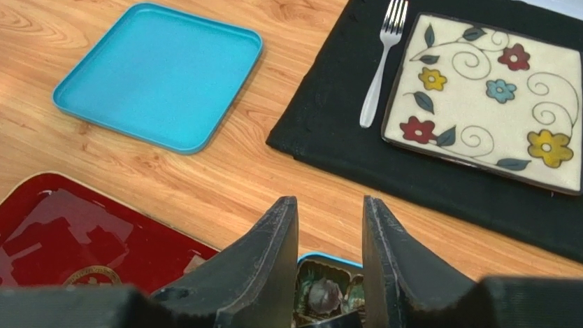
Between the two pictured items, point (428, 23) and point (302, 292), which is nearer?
point (302, 292)

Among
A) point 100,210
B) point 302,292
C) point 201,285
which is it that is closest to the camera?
point 201,285

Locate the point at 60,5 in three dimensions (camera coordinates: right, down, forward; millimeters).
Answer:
(-298, -205, 602)

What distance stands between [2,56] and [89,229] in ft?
0.89

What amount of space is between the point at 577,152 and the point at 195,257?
39.9 centimetres

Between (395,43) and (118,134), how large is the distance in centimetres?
34.0

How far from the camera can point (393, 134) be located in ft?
1.52

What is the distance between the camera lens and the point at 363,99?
1.660 feet

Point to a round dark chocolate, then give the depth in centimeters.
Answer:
(323, 296), 36.4 centimeters

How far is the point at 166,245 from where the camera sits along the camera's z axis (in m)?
0.43

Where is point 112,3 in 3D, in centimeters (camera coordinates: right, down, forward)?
(-23.4, -21.1, 60.5)

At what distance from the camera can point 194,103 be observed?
0.51 metres

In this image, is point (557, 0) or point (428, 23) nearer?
point (428, 23)

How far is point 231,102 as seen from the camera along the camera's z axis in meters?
0.51

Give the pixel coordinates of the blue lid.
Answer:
(159, 75)

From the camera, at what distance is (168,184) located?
46.4cm

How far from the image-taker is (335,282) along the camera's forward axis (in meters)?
0.37

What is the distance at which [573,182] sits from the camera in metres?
0.43

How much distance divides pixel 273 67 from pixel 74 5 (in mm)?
281
